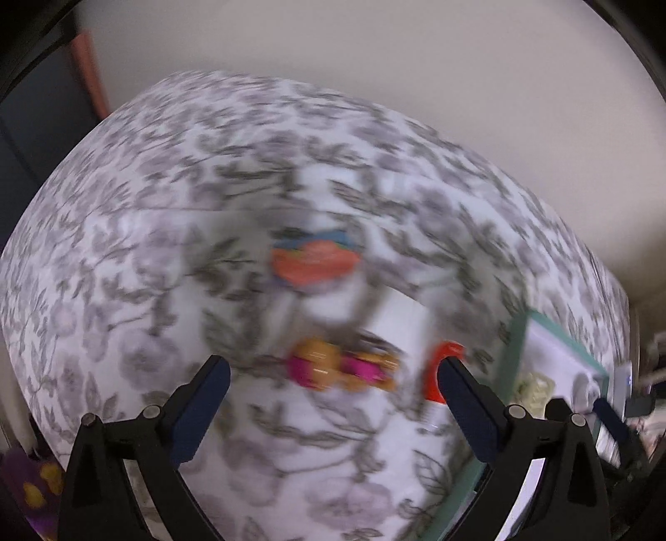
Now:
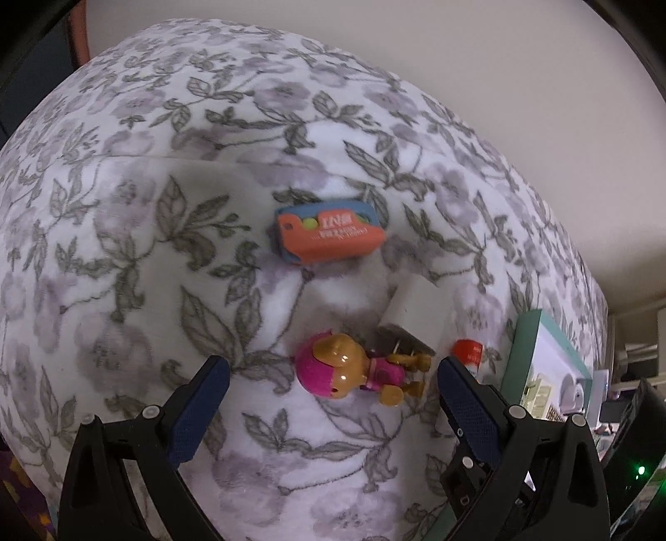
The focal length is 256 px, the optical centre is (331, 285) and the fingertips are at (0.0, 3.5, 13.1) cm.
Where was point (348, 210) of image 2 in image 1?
[330, 240]
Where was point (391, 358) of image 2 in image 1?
[361, 356]
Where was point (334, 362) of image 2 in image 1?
[313, 361]
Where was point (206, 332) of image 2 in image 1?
[224, 341]
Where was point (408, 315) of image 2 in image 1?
[381, 323]
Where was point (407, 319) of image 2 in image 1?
[380, 326]
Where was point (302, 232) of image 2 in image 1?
[291, 262]
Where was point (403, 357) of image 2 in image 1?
[370, 356]
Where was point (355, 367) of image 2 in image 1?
[330, 365]
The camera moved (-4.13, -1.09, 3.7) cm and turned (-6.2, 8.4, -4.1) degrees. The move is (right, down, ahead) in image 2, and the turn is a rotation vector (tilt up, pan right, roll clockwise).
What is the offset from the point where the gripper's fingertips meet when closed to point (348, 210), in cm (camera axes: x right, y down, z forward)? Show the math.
In image 1: (330, 240)
Lens distortion: small
Corrected for the turn = (330, 240) rotated by (6.2, -8.4, 4.1) degrees = (296, 209)
Shift in x = 296 - 348 = -52 px
Pixels from centre = 296 - 331 = -35 px
Depth = (focal length * move right - pixels from centre * move ahead) / shift = (256 * (-4.13) - (-35) * 3.7) / (-52) = (-1057.28 - (-129.5)) / (-52) = -927.78 / (-52) = 17.8 cm
Right of the camera: about 1.2 cm
Down from the camera: about -5.4 cm
Offset = (right, down, depth) - fingertips = (1.2, -5.4, 17.8) - (0.0, 3.5, 13.1) = (1.2, -8.9, 4.7) cm
Between the fingers? no
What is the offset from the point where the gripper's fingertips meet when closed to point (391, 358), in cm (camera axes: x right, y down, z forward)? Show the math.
In image 1: (361, 356)
Lens distortion: small
Corrected for the turn = (361, 356) rotated by (6.2, -8.4, 4.1) degrees = (319, 327)
Shift in x = 319 - 391 = -72 px
Pixels from centre = 319 - 331 = -12 px
Depth = (focal length * move right - pixels from centre * move ahead) / shift = (256 * (-4.13) - (-12) * 3.7) / (-72) = (-1057.28 - (-44.4)) / (-72) = -1012.88 / (-72) = 14.1 cm
Right of the camera: about 3.5 cm
Down from the camera: about 4.2 cm
Offset = (right, down, depth) - fingertips = (3.5, 4.2, 14.1) - (0.0, 3.5, 13.1) = (3.5, 0.7, 1.0) cm
Between the fingers? maybe
